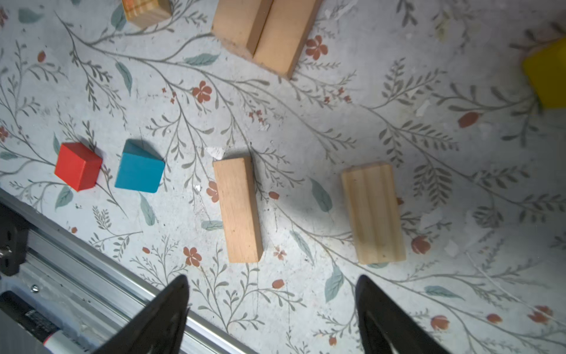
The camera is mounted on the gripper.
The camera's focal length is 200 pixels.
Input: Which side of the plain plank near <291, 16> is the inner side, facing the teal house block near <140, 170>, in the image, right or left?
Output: Left
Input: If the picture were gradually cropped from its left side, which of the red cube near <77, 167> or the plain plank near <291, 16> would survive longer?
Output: The plain plank
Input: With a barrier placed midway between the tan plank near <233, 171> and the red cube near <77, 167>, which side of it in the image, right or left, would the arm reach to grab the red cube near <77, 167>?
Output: Left
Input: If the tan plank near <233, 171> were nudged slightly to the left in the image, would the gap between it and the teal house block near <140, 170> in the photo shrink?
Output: Yes
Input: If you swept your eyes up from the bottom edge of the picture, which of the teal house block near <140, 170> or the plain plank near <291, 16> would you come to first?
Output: The teal house block
